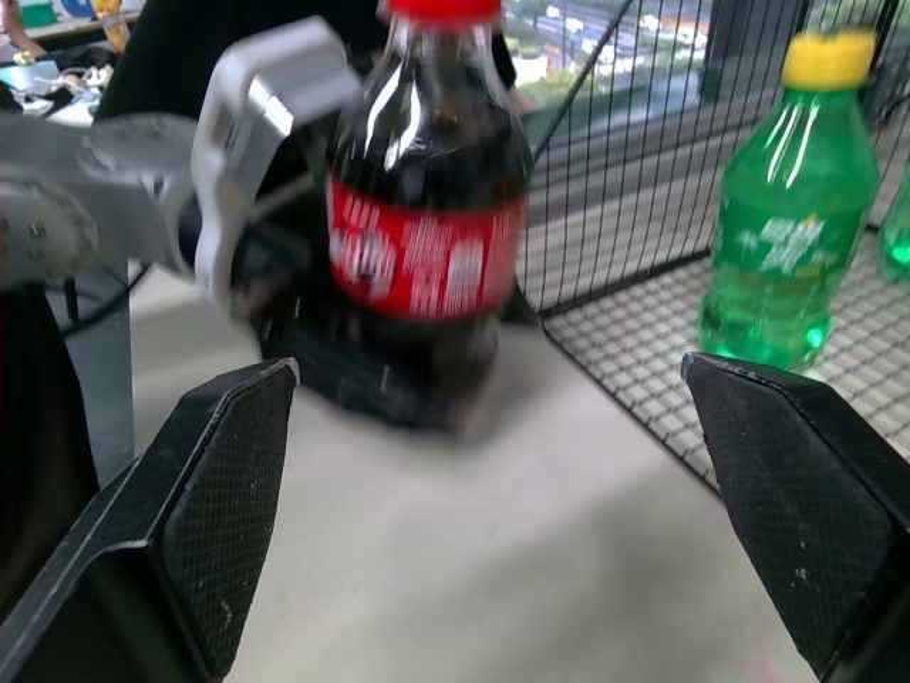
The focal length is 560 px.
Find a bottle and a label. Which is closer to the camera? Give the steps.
Bottle: pixel (801, 184), depth: about 22.3 cm
Label: pixel (434, 266), depth: about 17.8 cm
Compare the depths: 17.8 < 22.3
Closer: label
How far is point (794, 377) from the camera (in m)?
0.078
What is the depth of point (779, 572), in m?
0.075
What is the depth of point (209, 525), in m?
0.065
